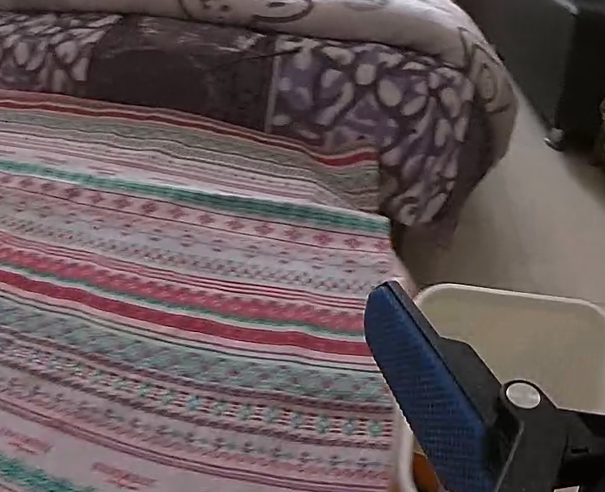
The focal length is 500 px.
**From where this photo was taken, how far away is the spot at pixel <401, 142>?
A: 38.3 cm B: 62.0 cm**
B

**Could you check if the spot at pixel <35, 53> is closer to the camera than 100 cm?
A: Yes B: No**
A

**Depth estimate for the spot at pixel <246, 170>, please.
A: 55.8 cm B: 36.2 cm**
A

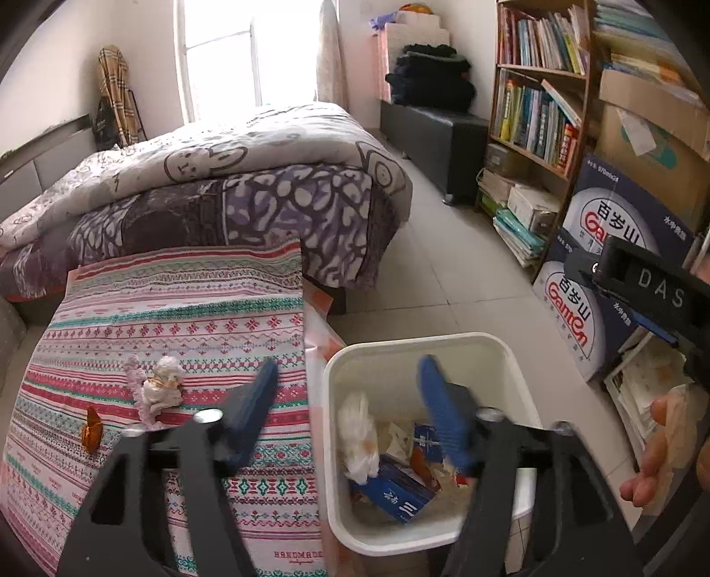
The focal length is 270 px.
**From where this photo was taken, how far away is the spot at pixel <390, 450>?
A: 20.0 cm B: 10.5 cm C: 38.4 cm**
C

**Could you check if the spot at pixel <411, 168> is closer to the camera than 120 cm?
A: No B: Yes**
A

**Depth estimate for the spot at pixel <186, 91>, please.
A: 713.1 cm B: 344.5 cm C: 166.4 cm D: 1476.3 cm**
C

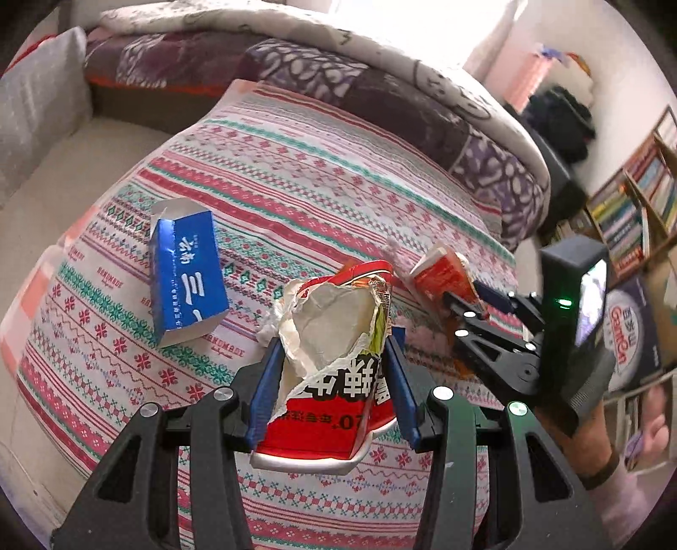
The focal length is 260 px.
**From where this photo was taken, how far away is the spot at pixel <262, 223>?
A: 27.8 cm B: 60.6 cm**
A

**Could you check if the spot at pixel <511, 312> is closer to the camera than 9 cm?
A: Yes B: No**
B

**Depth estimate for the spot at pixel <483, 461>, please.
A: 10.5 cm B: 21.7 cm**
B

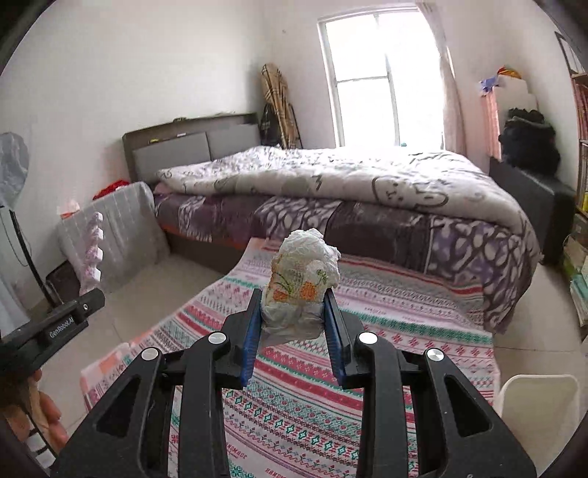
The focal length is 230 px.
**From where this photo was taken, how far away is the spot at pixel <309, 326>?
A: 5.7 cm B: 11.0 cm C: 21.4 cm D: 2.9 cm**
B

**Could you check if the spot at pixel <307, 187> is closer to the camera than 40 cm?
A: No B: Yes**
A

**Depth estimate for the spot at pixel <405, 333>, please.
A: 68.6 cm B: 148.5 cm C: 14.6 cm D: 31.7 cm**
D

